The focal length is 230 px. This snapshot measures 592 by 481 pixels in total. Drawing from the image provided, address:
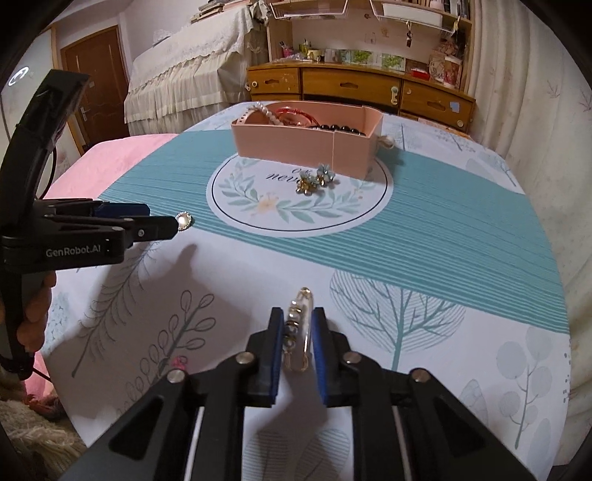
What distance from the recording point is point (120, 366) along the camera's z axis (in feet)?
0.359

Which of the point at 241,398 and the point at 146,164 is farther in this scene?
the point at 146,164

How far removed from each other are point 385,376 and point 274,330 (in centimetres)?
4.9

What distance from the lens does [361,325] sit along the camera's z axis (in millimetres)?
127

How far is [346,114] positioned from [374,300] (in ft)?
0.917

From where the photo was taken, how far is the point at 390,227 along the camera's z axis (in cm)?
17.7

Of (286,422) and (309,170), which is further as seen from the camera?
(309,170)

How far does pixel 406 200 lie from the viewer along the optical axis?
19.9 cm

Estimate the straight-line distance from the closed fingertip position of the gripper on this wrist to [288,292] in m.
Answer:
0.021

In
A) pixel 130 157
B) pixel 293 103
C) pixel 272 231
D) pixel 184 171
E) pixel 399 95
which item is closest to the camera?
pixel 272 231

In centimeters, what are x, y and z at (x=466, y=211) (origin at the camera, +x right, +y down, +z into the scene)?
(18.1, -4.7, 18.9)

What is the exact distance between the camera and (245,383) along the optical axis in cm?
6.7

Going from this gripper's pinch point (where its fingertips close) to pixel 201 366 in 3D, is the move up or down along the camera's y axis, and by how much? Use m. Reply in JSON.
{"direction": "down", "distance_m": 0.030}

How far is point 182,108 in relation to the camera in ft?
3.903

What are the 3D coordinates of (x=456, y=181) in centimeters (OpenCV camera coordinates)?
(20.2, -9.3, 22.4)

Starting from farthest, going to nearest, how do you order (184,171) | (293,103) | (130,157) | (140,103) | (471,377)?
(140,103), (130,157), (293,103), (184,171), (471,377)

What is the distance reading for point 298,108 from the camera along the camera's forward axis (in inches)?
12.10

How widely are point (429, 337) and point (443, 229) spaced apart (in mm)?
106

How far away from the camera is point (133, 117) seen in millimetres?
1430

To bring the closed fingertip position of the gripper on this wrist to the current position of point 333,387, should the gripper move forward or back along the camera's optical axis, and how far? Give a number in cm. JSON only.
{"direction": "back", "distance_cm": 6.3}

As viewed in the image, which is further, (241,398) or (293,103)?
(293,103)

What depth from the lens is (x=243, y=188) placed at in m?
0.222

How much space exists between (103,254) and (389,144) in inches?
11.28

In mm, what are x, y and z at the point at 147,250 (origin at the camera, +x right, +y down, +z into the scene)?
(-139, -4, 178)

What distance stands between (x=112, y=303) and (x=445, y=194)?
34.7 cm

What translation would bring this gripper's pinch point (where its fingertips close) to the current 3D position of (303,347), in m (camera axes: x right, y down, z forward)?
(0.002, 0.015, -0.010)

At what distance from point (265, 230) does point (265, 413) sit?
134 millimetres
